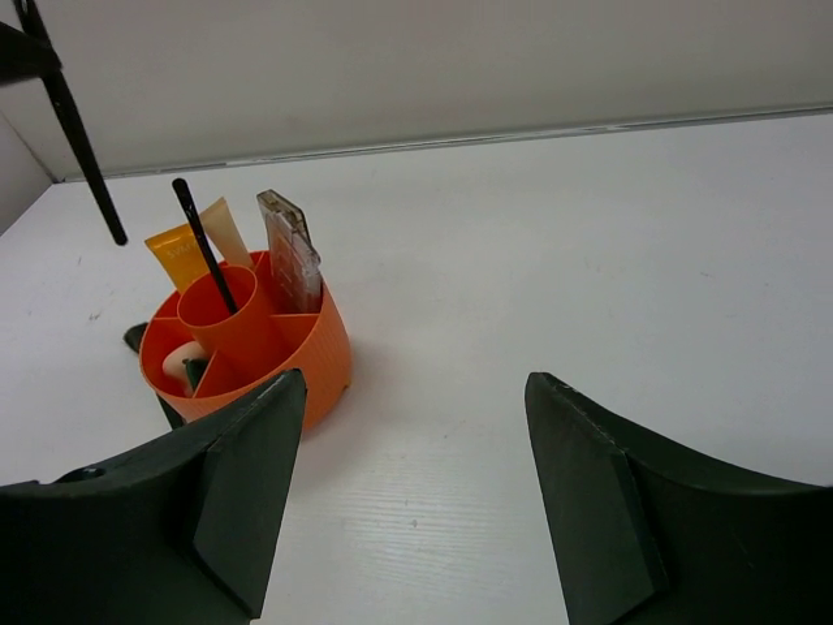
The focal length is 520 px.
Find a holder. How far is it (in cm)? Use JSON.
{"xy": [255, 344], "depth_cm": 37.4}
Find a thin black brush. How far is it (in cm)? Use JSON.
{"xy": [180, 188], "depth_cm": 36.1}
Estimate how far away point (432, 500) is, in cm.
35.7
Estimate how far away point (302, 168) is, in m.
0.70
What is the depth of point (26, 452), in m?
0.46
